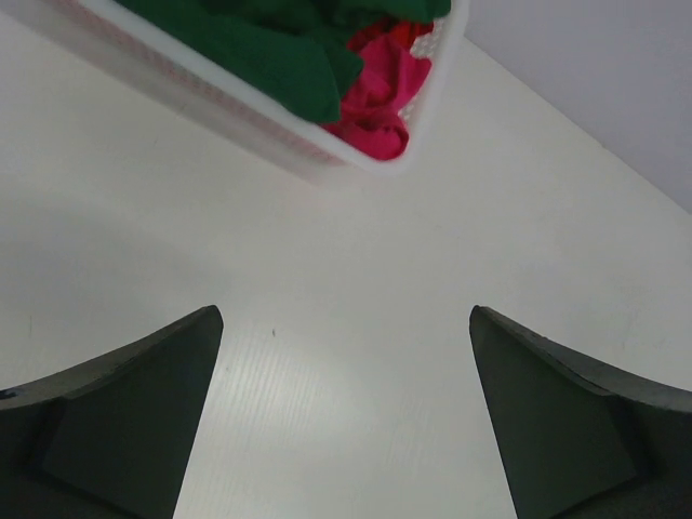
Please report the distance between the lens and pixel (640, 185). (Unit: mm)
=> 676
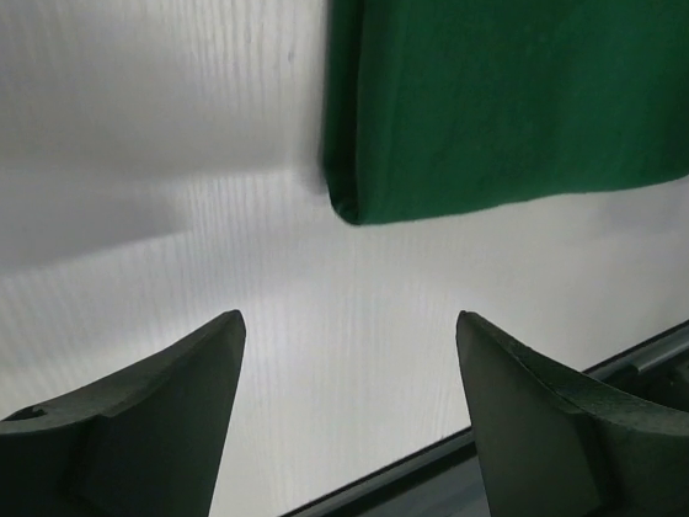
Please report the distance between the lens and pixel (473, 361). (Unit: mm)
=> 130
